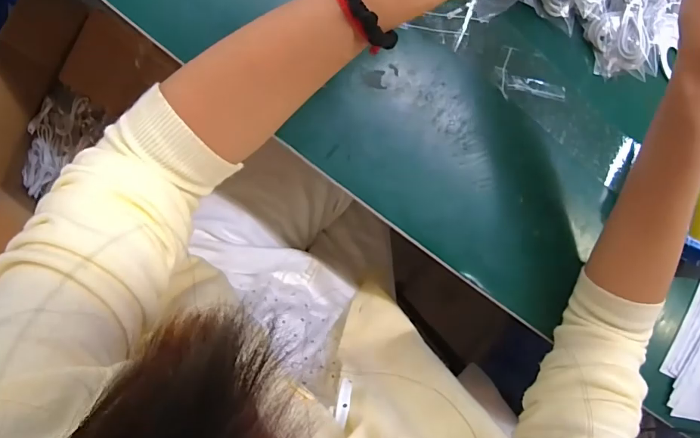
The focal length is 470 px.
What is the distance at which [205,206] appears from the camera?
0.471 metres

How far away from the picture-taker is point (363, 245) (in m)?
0.580

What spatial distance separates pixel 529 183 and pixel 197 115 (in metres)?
0.271

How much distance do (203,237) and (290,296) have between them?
11.1cm

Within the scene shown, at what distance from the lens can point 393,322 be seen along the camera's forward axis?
19.42 inches

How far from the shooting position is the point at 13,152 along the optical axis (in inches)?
31.04

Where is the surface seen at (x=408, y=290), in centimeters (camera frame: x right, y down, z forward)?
(16.8, 20.7, 131.9)

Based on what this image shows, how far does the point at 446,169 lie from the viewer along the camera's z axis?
0.352m

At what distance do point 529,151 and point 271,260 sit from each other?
0.968ft

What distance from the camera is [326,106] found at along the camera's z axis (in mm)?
325

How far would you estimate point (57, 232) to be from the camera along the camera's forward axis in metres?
0.202

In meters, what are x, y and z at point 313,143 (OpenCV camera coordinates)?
(-0.026, -0.053, 0.327)

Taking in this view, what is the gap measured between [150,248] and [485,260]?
0.842 ft

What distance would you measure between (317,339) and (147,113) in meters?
0.283

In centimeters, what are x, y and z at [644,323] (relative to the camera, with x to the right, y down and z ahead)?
(23.7, 9.3, 31.5)

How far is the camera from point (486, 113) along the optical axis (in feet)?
1.158

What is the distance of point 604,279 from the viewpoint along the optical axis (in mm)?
325
